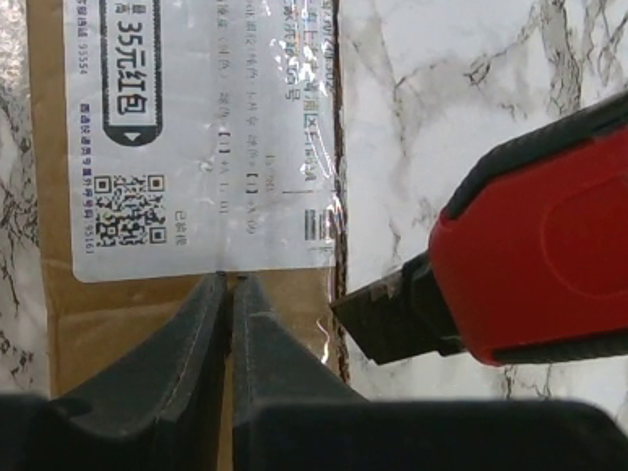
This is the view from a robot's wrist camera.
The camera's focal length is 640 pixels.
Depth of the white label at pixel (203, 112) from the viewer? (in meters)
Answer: 0.143 meters.
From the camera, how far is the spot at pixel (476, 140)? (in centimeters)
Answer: 26.1 centimeters.
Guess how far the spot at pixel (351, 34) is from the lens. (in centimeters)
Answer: 23.6 centimeters.
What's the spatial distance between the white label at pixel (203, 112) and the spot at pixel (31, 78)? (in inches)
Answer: 1.5 inches.
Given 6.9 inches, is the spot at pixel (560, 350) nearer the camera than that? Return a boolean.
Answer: True
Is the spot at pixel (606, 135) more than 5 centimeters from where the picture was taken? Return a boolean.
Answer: True
